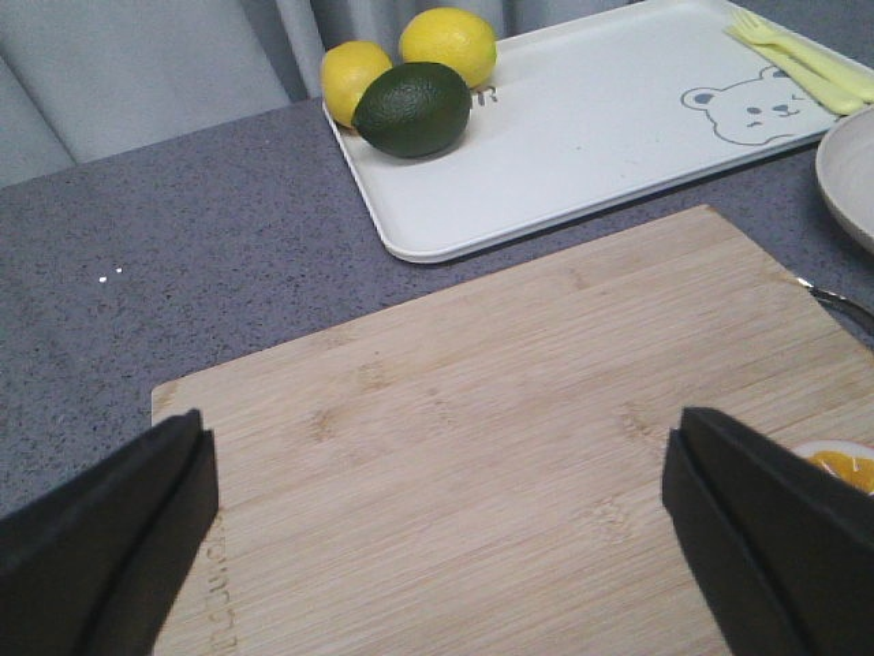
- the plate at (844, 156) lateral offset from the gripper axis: Right 26cm.
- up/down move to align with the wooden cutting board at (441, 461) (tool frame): Down 10cm.
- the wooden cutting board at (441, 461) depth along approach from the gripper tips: 15cm.
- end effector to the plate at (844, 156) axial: 32cm.
